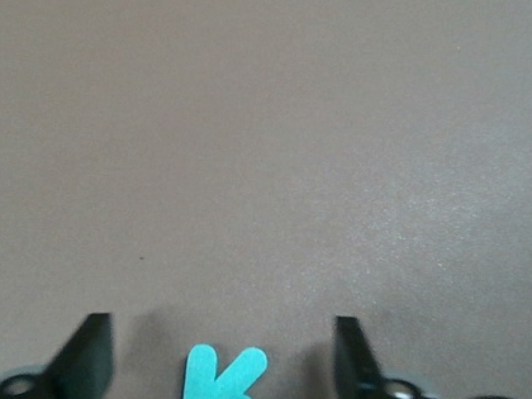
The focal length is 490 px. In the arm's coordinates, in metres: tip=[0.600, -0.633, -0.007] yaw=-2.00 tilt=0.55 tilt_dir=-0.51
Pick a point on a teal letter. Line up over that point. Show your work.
Teal letter: pixel (208, 393)
Going straight down, the gripper lands at: (222, 349)
Gap right in the picture ~ -0.004 m
Gap up in the picture ~ -0.013 m
Picture right, in the arm's axes = (cos(yaw), sin(yaw)) = (cos(-2.00), sin(-2.00)) = (-0.416, -0.909)
Picture up, in the arm's axes = (-sin(yaw), cos(yaw)) = (0.909, -0.416)
Move = gap right * picture right + gap up * picture up = -0.004 * (-0.416, -0.909) + (-0.013) * (0.909, -0.416) = (-0.010, 0.009) m
Target = tip + move = (0.600, -0.633) + (-0.010, 0.009) = (0.590, -0.624) m
Distance to move = sqrt((-0.010)**2 + 0.009**2) = 0.013 m
Lined up to begin with (within 0.02 m)? 0.013 < 0.02, so yes
